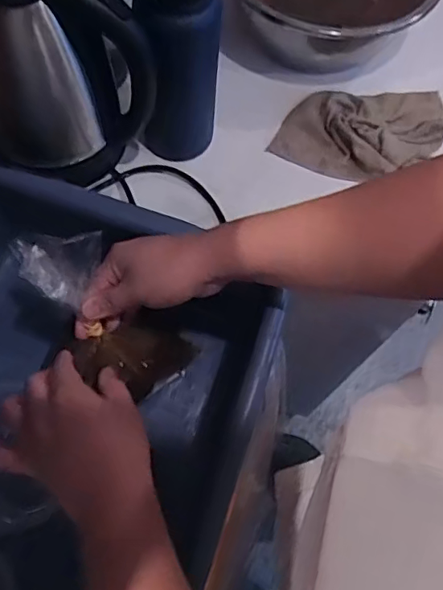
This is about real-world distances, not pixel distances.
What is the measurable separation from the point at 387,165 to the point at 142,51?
32.4 cm

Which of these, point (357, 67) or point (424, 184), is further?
point (357, 67)

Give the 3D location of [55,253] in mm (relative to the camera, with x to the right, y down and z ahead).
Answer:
(-147, -36, 495)

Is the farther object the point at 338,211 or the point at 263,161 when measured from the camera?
the point at 263,161

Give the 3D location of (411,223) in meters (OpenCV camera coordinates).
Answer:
(0.131, -0.050, 0.392)

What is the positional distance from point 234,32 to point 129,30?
266mm

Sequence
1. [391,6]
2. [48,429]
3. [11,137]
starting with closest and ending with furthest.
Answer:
[48,429] → [11,137] → [391,6]

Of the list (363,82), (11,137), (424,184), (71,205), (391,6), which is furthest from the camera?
(363,82)

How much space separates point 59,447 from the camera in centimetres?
43.3

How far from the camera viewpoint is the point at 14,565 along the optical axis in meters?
0.525

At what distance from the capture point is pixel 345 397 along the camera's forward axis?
4.508 ft

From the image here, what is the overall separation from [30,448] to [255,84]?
0.562m

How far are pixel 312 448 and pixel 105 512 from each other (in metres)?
0.961

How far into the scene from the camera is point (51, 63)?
55.4 cm

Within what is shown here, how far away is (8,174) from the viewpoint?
560 millimetres

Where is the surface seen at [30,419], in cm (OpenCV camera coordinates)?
(-15.1, 9.8, 44.0)

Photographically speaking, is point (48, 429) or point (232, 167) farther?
point (232, 167)

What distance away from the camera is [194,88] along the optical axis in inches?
24.49

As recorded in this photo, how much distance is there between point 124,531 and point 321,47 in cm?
60.3

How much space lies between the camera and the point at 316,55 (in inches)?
28.48

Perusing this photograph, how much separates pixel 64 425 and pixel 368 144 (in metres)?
0.484

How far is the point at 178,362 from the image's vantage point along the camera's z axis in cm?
62.2

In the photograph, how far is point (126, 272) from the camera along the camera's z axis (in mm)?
499
